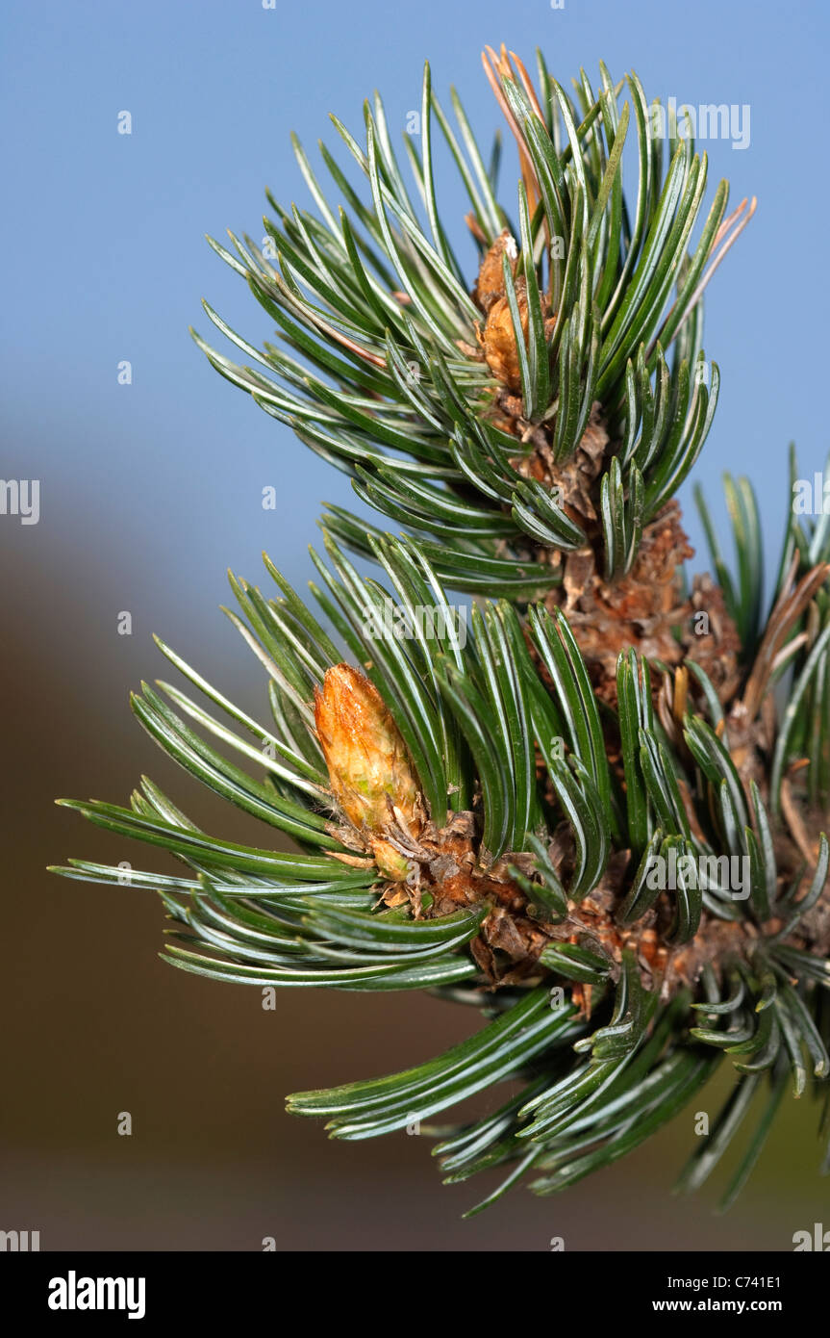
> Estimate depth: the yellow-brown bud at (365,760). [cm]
7.5 cm.
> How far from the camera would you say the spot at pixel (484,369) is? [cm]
Approximately 8.2 cm.
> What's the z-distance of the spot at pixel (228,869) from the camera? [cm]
The spot at pixel (228,869) sits about 7.4 cm away.
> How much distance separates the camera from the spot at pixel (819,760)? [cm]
It's about 8.9 cm away.
